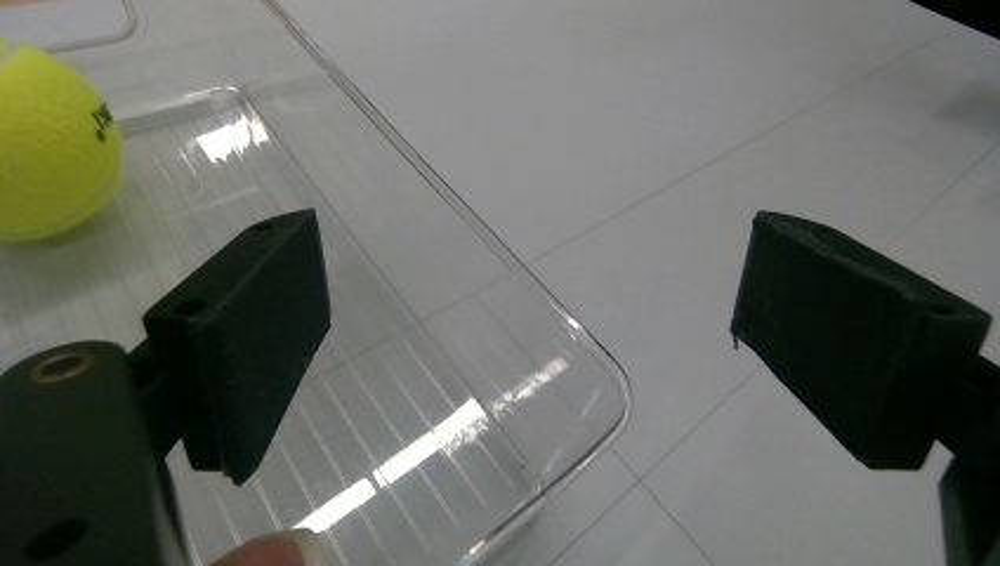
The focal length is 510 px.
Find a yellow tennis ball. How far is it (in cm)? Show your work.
Pixel: (48, 147)
Edge pixels: (61, 62), (61, 232)
Size in pixels = 232 - 62 = 170 px
Physical size ~ 5.6 cm
Depth = focal length * physical size / size in pixels = 510 * 5.6 / 170 = 16.8 cm
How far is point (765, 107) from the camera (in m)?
0.328
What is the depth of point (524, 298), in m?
0.205
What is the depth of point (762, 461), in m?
0.176
